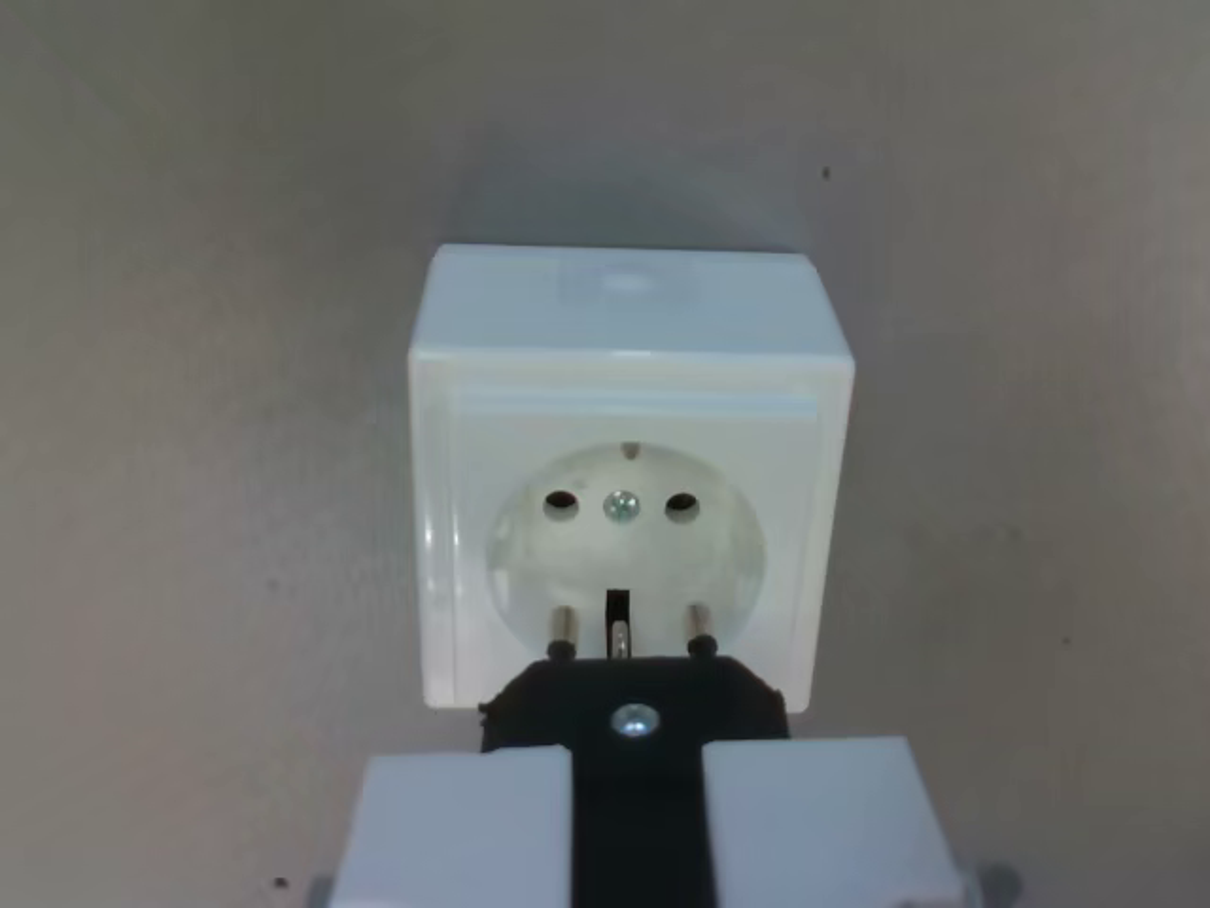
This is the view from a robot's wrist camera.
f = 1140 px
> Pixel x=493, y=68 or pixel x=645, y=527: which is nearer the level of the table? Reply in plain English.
It's pixel x=493, y=68.
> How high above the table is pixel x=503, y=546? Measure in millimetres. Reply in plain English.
Its height is 46 mm.
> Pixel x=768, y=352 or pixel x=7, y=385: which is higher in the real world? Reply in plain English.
Pixel x=768, y=352 is higher.
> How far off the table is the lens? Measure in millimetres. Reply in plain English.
The camera is at 190 mm.
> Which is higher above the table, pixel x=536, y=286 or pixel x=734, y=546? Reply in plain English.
It's pixel x=734, y=546.
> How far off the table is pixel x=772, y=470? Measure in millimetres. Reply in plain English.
It's 51 mm up.
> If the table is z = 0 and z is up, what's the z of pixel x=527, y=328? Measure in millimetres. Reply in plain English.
Its height is 39 mm.
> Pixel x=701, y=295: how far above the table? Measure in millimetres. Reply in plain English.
Its height is 23 mm.
